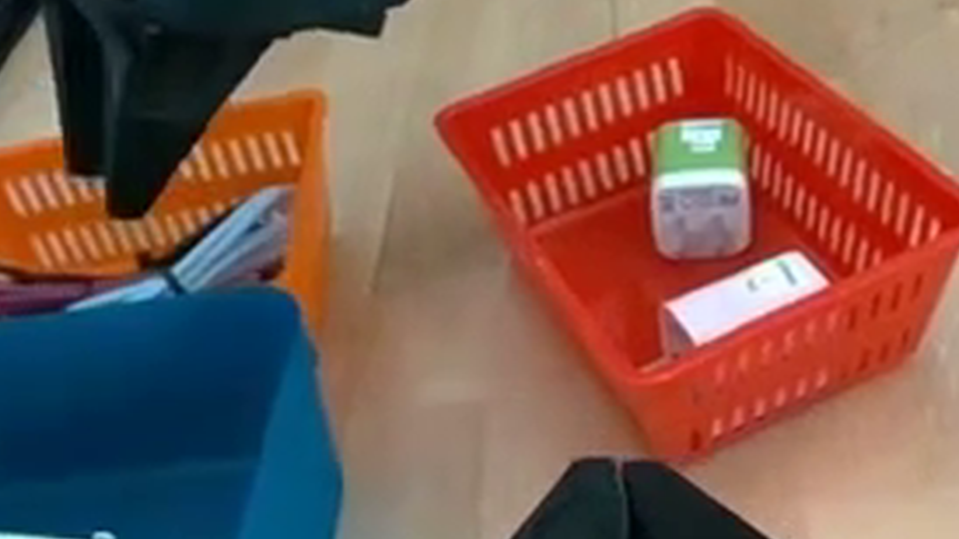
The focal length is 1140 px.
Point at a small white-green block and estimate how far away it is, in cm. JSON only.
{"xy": [698, 194], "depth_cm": 38.0}
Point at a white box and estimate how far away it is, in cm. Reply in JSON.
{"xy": [740, 299], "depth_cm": 32.0}
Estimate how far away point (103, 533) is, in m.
0.356
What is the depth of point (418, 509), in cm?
34.1
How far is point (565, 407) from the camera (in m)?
0.361
